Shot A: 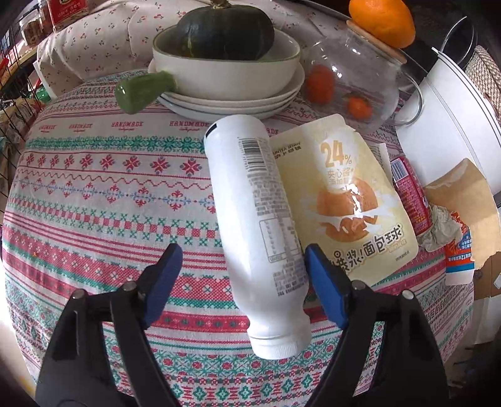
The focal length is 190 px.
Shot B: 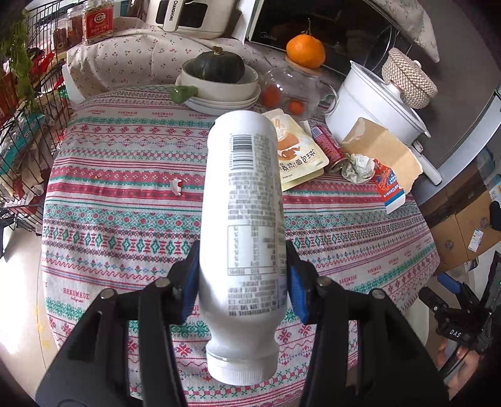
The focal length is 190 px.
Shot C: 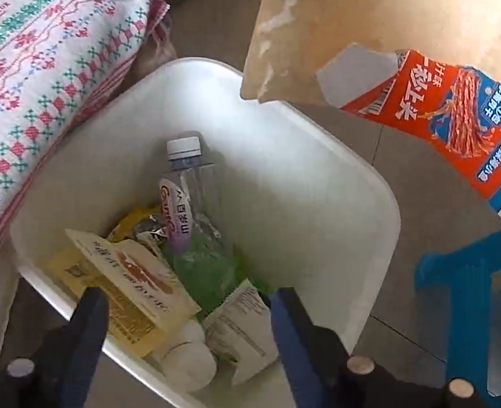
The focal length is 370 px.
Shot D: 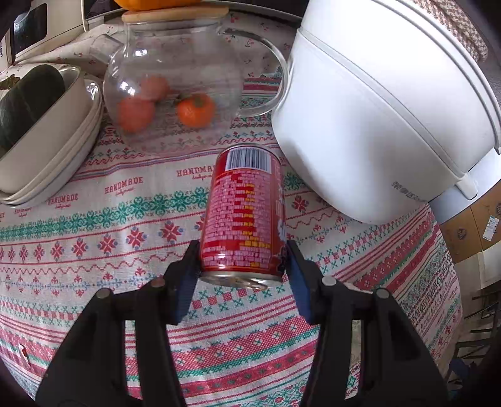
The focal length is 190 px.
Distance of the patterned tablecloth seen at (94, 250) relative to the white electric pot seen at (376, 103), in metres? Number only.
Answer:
0.216
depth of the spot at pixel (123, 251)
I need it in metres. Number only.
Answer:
0.120
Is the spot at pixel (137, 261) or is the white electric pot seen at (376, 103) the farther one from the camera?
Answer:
spot at pixel (137, 261)
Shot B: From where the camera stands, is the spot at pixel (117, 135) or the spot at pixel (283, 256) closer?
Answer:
spot at pixel (283, 256)
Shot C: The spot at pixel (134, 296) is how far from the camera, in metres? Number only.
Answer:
0.212
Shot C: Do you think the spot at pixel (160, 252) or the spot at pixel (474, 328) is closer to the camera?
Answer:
spot at pixel (160, 252)
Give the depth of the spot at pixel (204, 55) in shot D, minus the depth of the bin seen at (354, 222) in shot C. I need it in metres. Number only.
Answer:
-0.185
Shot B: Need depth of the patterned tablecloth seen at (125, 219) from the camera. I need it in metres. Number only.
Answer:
0.197
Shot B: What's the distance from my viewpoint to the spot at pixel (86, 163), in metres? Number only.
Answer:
0.213
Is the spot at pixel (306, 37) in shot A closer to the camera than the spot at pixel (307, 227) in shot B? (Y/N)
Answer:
Y
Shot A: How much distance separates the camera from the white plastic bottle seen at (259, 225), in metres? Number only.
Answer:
0.101
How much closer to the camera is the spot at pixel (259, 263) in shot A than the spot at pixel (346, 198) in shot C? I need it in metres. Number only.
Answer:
0.206
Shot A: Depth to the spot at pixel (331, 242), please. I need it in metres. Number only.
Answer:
0.130
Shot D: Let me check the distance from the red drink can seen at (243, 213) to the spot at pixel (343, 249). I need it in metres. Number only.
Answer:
0.118
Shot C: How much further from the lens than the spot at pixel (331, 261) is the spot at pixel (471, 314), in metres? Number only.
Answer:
0.129
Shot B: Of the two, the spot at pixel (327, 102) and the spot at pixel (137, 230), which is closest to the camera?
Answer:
spot at pixel (137, 230)
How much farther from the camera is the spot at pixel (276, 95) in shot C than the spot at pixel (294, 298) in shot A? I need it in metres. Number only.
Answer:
0.081
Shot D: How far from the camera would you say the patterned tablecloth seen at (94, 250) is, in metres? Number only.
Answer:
0.113
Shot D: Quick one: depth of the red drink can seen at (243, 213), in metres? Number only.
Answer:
0.097
